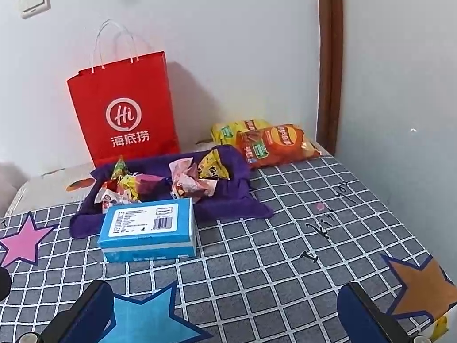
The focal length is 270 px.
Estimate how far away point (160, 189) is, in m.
0.566
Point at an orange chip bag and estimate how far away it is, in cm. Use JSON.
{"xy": [282, 143], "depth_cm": 62.8}
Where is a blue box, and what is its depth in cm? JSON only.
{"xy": [159, 229], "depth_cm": 41.1}
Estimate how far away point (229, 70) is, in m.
0.686
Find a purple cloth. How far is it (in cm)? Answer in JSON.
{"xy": [231, 201], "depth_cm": 48.8}
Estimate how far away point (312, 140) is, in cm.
74.9
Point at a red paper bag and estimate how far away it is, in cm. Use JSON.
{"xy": [120, 99], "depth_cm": 54.8}
